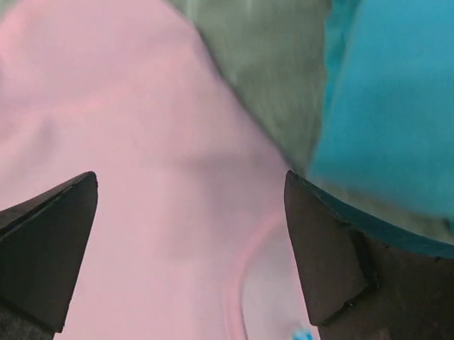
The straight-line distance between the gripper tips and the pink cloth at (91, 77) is 0.140 metres.
